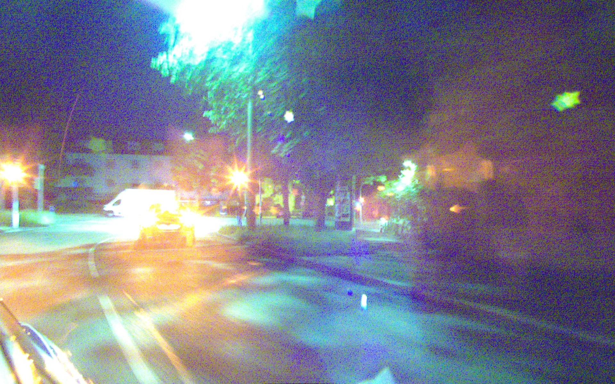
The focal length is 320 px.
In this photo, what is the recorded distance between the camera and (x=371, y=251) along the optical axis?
1113 cm

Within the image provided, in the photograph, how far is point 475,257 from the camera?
9.70 metres

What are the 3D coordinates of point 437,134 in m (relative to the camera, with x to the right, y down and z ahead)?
(4.23, -1.72, 10.06)

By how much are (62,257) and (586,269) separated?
42.2ft

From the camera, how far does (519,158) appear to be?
772cm

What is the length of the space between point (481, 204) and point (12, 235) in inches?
821

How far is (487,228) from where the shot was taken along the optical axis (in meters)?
9.02

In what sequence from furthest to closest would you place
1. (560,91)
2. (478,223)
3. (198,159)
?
(198,159), (478,223), (560,91)

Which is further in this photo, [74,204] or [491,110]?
[74,204]

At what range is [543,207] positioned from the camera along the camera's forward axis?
7.72 m

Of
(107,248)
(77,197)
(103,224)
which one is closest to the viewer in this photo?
(107,248)

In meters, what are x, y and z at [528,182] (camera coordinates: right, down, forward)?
(5.16, -0.19, 7.31)

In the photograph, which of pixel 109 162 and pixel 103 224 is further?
pixel 109 162

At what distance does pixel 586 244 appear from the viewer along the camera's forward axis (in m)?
6.68

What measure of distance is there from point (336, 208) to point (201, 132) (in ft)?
99.2

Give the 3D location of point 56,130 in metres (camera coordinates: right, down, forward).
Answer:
(-23.91, -5.73, 31.07)

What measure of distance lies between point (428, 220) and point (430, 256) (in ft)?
7.71

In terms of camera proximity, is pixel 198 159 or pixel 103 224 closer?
pixel 103 224

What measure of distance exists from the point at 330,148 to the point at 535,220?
7.26 metres

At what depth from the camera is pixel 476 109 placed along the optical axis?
20.1 ft

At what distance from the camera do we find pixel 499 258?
28.0 ft

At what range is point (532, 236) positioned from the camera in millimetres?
7593

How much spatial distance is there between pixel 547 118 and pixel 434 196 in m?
7.08
